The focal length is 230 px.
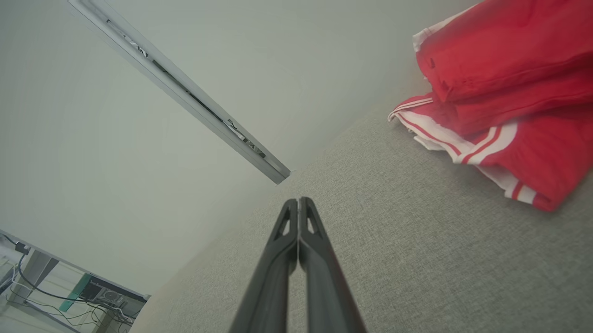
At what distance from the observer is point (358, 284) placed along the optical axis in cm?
19.0

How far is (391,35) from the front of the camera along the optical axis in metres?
0.56

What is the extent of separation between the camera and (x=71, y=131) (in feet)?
2.15

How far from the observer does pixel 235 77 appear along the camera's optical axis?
610mm

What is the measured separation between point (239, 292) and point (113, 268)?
37.47 inches

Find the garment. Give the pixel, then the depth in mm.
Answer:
[500,92], 180 mm

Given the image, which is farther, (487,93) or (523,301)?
(487,93)

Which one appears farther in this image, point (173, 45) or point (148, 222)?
point (148, 222)

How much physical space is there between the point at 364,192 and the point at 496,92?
5.64 inches

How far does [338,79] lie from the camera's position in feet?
2.01

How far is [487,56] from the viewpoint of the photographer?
0.19 meters

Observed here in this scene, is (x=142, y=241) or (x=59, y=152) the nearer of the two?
(x=59, y=152)

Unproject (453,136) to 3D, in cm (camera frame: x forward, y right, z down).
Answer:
(21.1, 14.6, -4.6)

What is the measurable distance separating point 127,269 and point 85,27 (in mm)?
868

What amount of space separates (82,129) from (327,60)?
73.4 cm

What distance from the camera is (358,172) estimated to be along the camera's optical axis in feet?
0.95

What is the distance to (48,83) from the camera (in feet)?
1.89

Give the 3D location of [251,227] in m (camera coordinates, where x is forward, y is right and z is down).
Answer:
(0.427, -0.085, 0.078)
